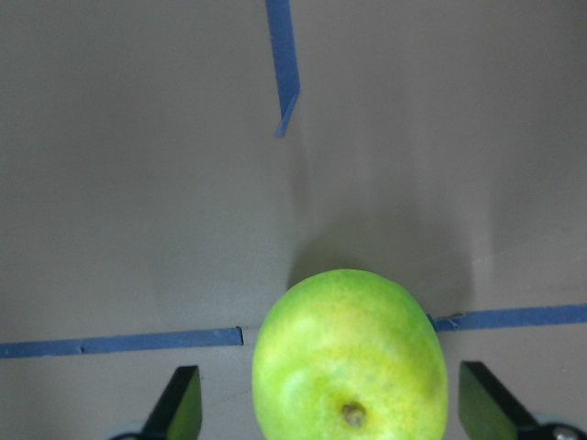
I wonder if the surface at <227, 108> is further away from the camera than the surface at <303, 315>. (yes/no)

Yes.

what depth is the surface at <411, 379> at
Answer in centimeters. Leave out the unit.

15.0

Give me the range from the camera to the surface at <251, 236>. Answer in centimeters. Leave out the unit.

20.9

